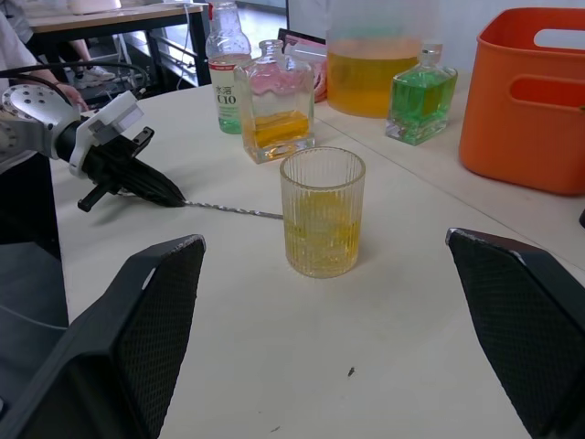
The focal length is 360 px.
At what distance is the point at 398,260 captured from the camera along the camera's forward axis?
0.33m

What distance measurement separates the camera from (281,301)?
0.30 meters

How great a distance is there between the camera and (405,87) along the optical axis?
0.49 meters

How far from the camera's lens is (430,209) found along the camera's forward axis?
1.292 feet

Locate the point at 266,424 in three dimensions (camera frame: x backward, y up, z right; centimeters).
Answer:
(-22.0, -12.7, -1.5)

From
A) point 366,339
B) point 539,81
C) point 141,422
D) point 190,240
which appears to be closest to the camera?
point 141,422

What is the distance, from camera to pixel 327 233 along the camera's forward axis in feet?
0.97

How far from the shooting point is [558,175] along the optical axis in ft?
1.26

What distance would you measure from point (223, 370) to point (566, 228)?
355 mm

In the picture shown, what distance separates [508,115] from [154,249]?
16.21 inches

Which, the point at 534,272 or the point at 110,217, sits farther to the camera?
the point at 110,217

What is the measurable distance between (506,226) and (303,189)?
0.23 meters

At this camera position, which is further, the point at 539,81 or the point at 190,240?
the point at 539,81

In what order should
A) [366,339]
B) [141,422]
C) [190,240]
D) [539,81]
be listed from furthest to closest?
[539,81], [366,339], [190,240], [141,422]

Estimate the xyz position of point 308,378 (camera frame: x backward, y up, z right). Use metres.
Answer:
(-0.243, -0.108, 0.012)

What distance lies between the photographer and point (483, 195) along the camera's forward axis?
411mm

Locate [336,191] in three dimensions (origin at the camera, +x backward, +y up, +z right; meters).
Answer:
(-0.272, 0.020, 0.034)

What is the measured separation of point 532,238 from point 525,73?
0.530 feet

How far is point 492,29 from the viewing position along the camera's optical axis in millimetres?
468

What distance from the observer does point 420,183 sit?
0.44 meters

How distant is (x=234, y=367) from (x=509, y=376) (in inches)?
8.19

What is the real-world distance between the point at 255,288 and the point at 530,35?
52.9 cm

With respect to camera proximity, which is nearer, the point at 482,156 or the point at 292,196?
the point at 292,196
